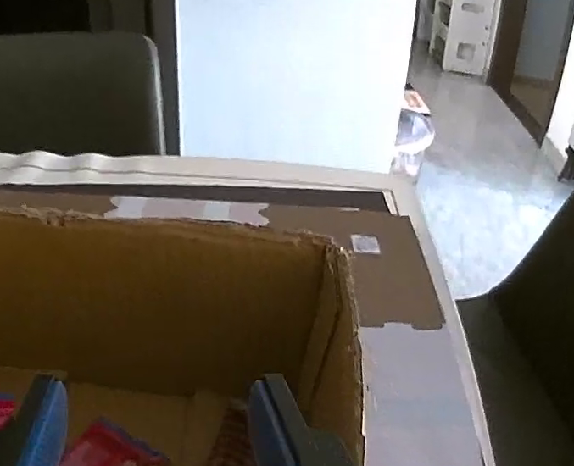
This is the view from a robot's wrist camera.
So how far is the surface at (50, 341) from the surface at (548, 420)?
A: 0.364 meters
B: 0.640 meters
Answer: B: 0.640 meters
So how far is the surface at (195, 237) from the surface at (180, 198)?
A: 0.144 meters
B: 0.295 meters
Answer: B: 0.295 meters
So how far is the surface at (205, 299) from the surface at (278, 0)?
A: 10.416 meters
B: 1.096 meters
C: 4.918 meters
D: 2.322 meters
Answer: B: 1.096 meters
